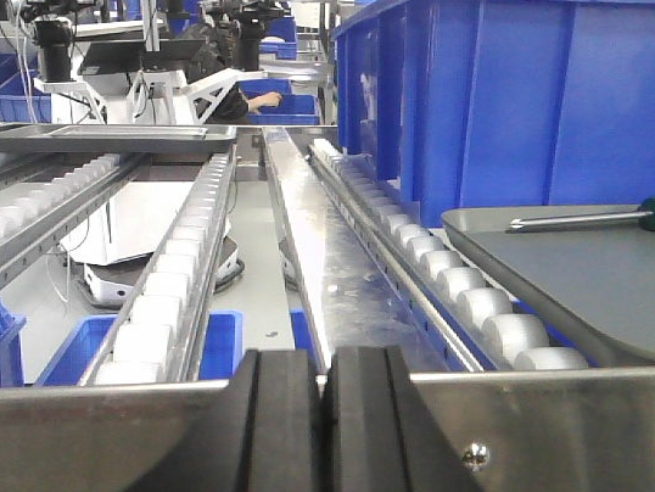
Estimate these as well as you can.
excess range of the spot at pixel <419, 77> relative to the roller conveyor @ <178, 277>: 0.085 m
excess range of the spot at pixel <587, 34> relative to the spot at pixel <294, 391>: 0.305 m
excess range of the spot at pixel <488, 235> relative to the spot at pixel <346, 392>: 0.308 m
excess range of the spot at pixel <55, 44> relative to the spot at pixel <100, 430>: 1.428 m
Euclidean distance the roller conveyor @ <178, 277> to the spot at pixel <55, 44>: 1.476 m
